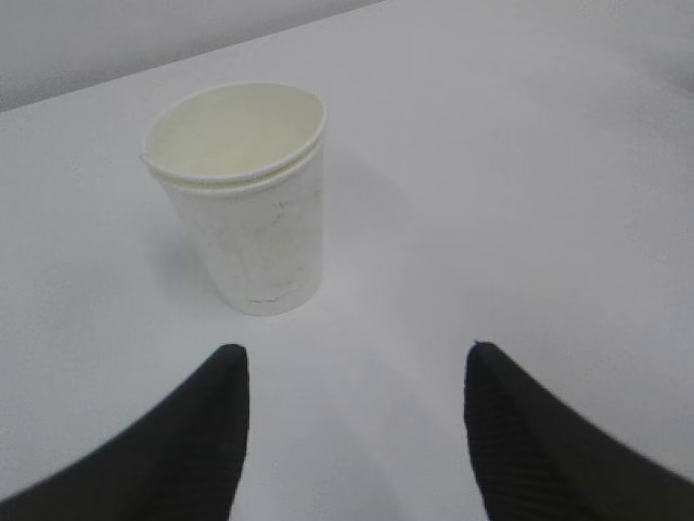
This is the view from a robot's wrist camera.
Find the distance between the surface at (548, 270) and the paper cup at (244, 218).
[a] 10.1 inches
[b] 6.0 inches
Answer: [b] 6.0 inches
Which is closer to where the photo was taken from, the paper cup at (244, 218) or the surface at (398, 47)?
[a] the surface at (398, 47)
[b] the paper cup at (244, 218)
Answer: [b] the paper cup at (244, 218)
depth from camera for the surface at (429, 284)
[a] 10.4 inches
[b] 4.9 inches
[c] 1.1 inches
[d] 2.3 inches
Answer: [a] 10.4 inches
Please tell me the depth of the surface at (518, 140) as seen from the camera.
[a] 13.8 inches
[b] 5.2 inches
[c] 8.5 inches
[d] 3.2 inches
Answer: [a] 13.8 inches
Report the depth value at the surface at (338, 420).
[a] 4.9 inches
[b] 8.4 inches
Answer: [b] 8.4 inches
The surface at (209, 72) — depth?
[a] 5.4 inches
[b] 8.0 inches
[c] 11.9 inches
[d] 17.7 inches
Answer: [d] 17.7 inches
